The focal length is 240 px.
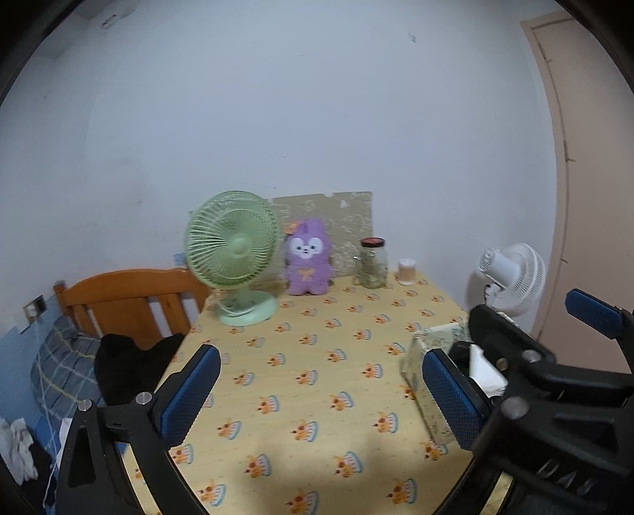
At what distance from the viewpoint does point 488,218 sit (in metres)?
0.79

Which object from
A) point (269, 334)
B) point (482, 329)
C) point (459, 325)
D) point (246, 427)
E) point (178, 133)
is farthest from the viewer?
point (178, 133)

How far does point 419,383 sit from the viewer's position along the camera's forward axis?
0.31 metres

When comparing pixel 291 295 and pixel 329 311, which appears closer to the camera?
pixel 329 311

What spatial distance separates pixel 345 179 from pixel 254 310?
47.2 centimetres

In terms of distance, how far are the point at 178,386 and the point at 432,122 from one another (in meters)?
0.93

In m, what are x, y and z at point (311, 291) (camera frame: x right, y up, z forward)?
(-0.023, -0.042, 0.708)

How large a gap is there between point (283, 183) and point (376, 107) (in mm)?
395

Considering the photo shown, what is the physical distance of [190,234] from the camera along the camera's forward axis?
0.43m

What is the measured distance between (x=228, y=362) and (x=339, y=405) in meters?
0.24

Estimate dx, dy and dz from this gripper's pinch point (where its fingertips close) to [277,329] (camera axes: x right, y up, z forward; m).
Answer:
(-0.098, -0.087, 0.427)

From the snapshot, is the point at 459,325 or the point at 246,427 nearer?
the point at 246,427

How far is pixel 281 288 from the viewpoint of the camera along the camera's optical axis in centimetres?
76.5

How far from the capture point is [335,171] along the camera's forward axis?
0.70m

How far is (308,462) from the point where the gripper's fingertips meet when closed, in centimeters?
23.8

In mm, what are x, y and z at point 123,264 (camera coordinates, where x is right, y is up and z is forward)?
(-756, 48, 714)

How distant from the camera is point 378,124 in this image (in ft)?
2.13

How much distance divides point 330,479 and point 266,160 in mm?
765

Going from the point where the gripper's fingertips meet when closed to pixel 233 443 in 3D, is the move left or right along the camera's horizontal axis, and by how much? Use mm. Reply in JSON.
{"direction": "left", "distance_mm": 124}

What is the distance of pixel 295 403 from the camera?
0.35 metres

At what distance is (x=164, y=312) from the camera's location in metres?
0.78

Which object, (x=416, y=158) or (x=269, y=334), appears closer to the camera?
(x=269, y=334)

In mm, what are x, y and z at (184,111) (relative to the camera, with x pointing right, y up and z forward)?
(-436, 534, 562)

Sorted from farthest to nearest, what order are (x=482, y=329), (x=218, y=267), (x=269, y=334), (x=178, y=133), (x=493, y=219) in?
(x=493, y=219) > (x=178, y=133) > (x=269, y=334) > (x=218, y=267) > (x=482, y=329)

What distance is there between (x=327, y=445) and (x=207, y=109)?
88.8cm

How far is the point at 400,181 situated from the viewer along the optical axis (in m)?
0.72

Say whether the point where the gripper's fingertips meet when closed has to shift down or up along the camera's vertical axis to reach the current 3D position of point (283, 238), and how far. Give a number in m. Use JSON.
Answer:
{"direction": "up", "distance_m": 0.156}
